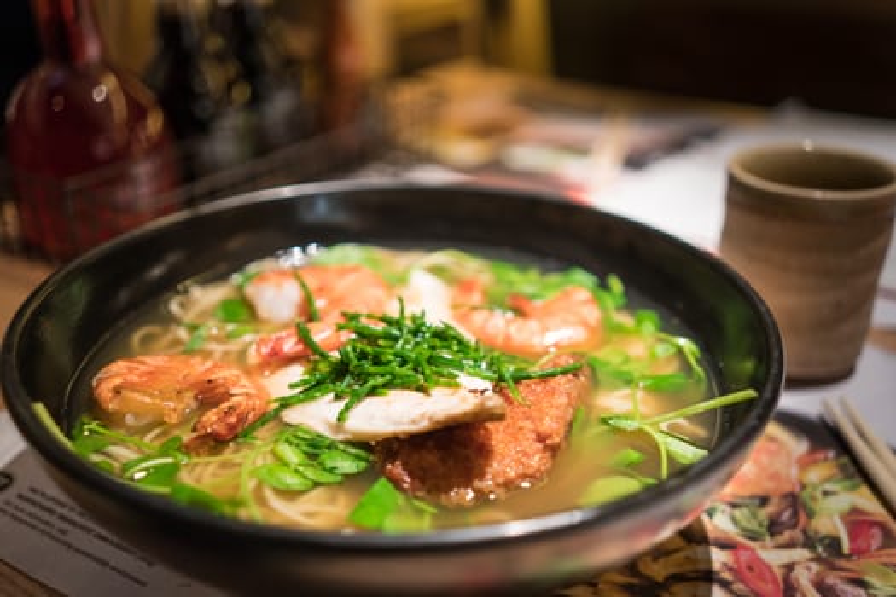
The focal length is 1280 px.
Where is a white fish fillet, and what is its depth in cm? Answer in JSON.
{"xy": [389, 410], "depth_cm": 35.0}
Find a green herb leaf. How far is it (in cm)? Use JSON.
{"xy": [610, 490], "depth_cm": 34.6}
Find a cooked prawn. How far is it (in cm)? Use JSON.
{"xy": [181, 393], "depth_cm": 38.1}
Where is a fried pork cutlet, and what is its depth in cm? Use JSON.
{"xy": [488, 446], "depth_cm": 34.8}
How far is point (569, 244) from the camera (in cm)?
46.7
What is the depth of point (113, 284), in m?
0.417
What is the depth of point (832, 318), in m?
0.426
